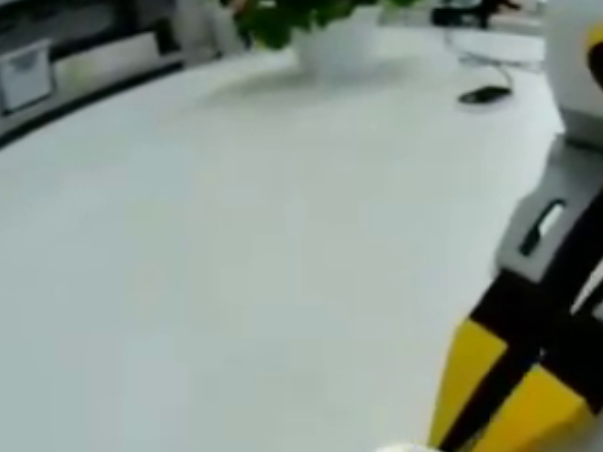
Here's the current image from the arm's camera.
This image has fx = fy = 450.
The estimated depth of the spot at pixel <347, 413> from the camera is 162 millimeters.
The spot at pixel <314, 322> and the spot at pixel <469, 135> differ in depth, and the closer of them is the spot at pixel <314, 322>.
The spot at pixel <76, 247> has a depth from the camera of 327 millimeters.
Along the camera's viewing axis, the spot at pixel <251, 446> is 155 millimeters out.
From the lens, the spot at pixel <259, 339> is about 208 millimeters away.
